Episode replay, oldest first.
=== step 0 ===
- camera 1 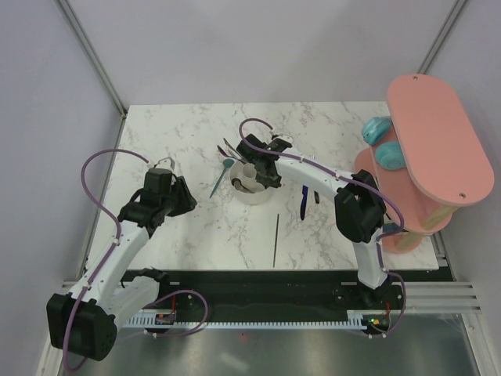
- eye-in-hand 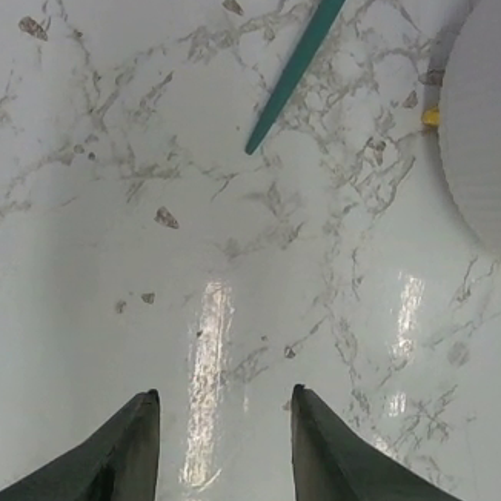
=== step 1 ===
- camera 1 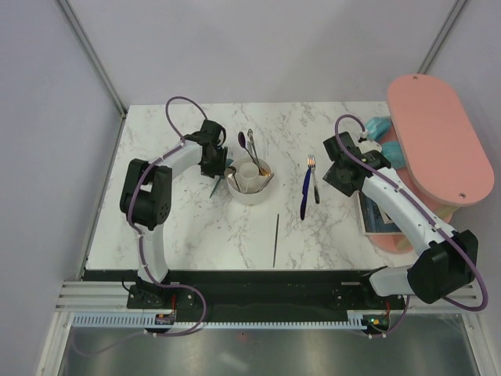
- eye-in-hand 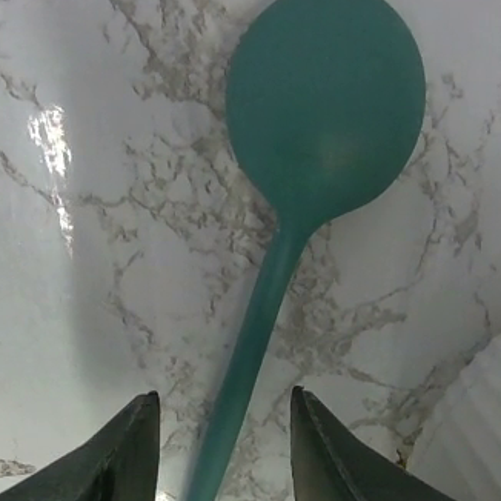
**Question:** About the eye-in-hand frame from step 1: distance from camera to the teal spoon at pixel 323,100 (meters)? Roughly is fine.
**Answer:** 0.12 meters, roughly.

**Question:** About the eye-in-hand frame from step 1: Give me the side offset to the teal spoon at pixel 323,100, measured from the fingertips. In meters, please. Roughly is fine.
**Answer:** It comes to 0.02 meters to the right.

